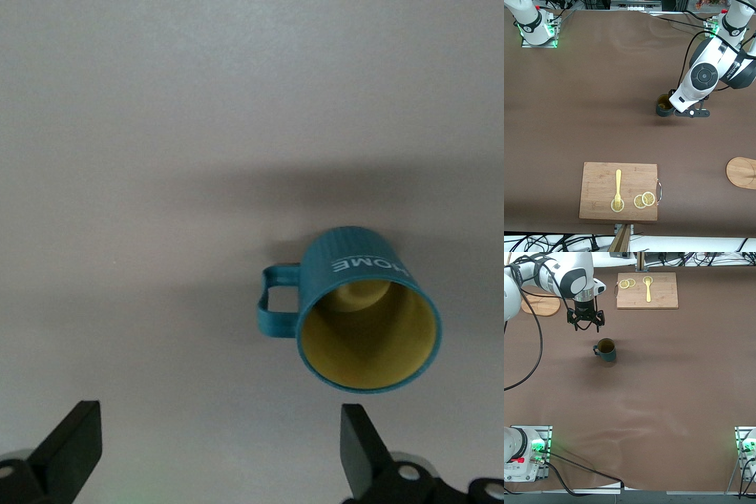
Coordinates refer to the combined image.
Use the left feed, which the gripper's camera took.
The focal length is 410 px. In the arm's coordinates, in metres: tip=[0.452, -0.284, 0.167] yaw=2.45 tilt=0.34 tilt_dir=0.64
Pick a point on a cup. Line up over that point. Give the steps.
Cup: pixel (367, 320)
Spot straight below the gripper: (252, 246)
Gap right in the image ≈ 0.091 m
Gap up in the image ≈ -0.053 m
Image right, in the arm's axes = (cos(yaw), sin(yaw)) = (cos(2.45), sin(2.45)) = (-0.770, 0.638)
Image up, in the arm's axes = (-sin(yaw), cos(yaw)) = (-0.638, -0.770)
Move = gap right × image right + gap up × image up = 0.091 × (-0.770, 0.638) + (-0.053) × (-0.638, -0.770) = (-0.036, 0.099) m
Target = tip + move = (0.452, -0.284) + (-0.036, 0.099) = (0.416, -0.185) m
Distance to move = √((-0.036)² + 0.099²) = 0.105 m
Lined up to begin with (within 0.02 m)? 0.105 ≥ 0.02, so no
